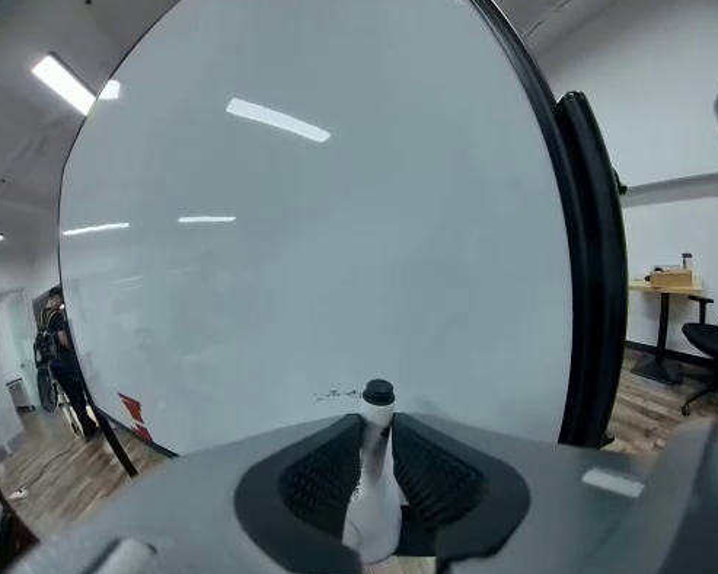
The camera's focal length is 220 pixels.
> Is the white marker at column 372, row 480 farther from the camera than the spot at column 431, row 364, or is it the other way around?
The spot at column 431, row 364 lies farther out.
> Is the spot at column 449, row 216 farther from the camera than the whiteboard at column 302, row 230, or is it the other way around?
The whiteboard at column 302, row 230 lies farther out.
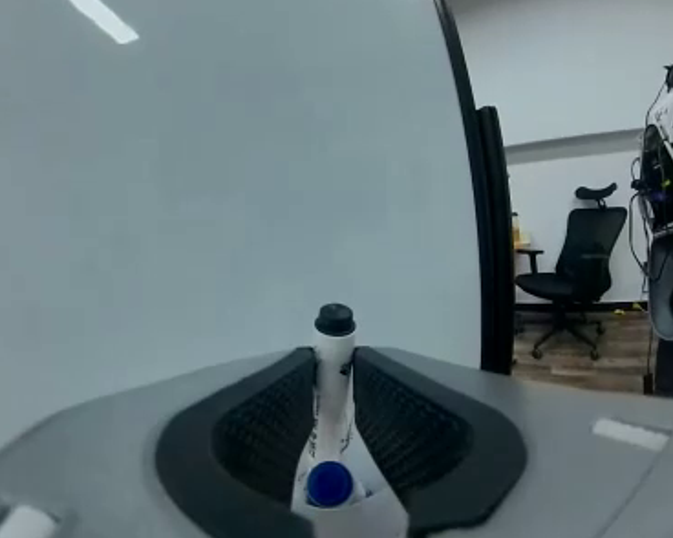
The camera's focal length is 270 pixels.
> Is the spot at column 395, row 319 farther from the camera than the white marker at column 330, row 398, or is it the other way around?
The spot at column 395, row 319 lies farther out.
